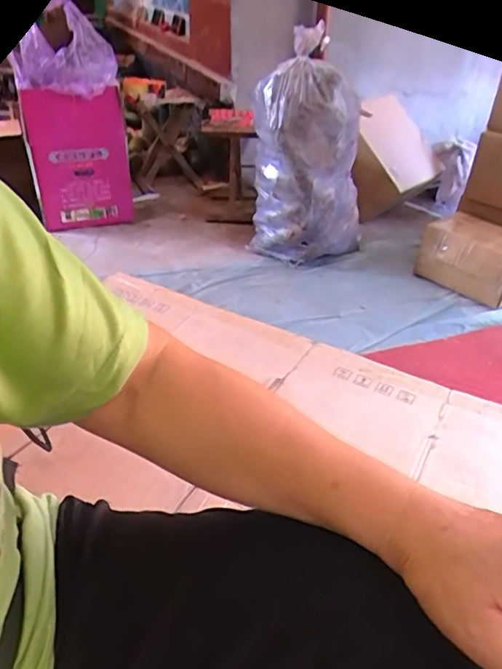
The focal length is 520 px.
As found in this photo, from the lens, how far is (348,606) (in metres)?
0.328

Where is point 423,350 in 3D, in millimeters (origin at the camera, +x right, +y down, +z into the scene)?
(390, 35, 1174)

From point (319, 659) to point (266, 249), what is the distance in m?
1.352

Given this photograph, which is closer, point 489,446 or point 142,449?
point 142,449

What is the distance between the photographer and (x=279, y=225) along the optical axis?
151.6 cm

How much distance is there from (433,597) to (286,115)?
1337mm

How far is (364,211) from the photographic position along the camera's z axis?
1.929 m

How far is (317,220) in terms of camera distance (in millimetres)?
1450

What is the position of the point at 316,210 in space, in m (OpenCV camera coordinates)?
(0.182, -0.342, 1.435)

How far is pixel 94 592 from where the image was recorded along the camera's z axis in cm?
36.1

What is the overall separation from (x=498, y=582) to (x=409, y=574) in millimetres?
43

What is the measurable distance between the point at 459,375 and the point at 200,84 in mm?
1766

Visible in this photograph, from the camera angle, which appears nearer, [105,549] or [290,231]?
[105,549]

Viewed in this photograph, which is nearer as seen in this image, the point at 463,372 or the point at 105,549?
the point at 105,549

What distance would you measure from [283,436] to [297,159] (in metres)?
1.247

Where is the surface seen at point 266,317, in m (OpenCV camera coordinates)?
(0.042, -0.046, 1.404)

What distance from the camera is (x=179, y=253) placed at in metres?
1.726

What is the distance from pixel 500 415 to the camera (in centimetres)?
104.4

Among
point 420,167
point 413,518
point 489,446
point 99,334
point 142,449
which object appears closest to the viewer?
point 413,518

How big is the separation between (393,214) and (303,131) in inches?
22.14

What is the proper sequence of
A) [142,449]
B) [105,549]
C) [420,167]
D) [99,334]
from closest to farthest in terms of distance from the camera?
[99,334] → [142,449] → [105,549] → [420,167]

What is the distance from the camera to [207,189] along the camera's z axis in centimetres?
209.9

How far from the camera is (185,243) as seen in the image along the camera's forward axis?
178.9 cm
